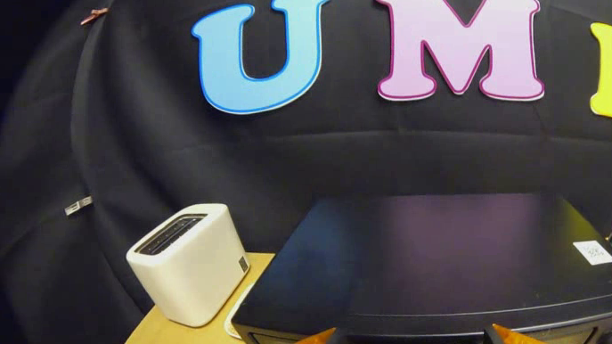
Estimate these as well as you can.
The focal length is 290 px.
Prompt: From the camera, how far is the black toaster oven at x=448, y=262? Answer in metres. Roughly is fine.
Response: Somewhere near 0.19 metres.

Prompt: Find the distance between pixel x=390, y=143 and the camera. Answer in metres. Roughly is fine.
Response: Pixel x=390, y=143 sits about 0.58 metres away.

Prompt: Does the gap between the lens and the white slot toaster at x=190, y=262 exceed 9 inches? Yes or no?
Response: Yes

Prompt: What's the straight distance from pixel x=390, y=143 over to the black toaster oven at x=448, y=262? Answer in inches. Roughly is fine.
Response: 17 inches

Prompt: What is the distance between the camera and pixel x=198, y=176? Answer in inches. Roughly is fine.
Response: The depth is 28 inches.

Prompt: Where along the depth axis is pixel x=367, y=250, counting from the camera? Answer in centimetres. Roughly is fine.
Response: About 23 centimetres from the camera.

